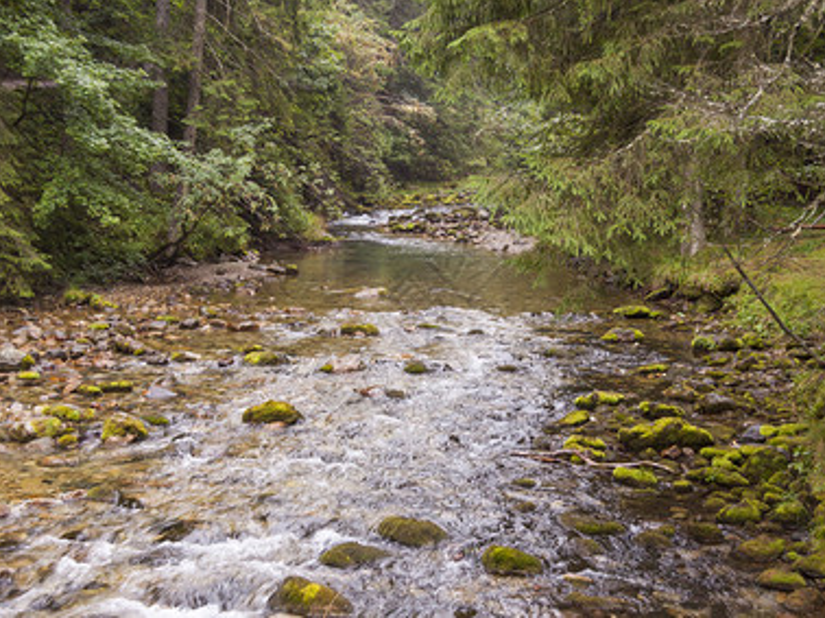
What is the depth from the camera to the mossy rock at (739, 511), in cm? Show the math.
Opposite edges: (716, 517), (762, 510)
True size across the view ≈ 40.7 cm
Apparent size = sqrt((762 - 716)^2 + (517 - 510)^2) = 47 px
Focal length ≈ 560 px
Distance from the camera = focal length * true size / apparent size = 560 * 40.7 / 47 = 484.9 cm
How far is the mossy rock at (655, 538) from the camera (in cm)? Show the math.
Opposite edges: (635, 538), (674, 534)
True size across the view ≈ 32.6 cm
Apparent size = sqrt((674 - 635)^2 + (538 - 534)^2) = 39 px
Distance from the camera = focal length * true size / apparent size = 560 * 32.6 / 39 = 468.1 cm
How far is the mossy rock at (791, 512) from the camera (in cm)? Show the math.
Opposite edges: (770, 514), (808, 514)
True size across the view ≈ 32.8 cm
Apparent size = 808 - 770 = 38 px
Distance from the camera = focal length * true size / apparent size = 560 * 32.8 / 38 = 483.4 cm
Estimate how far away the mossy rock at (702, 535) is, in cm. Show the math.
Opposite edges: (685, 532), (723, 535)
True size across the view ≈ 31.7 cm
Apparent size = sqrt((723 - 685)^2 + (535 - 532)^2) = 38 px
Distance from the camera = focal length * true size / apparent size = 560 * 31.7 / 38 = 467.2 cm
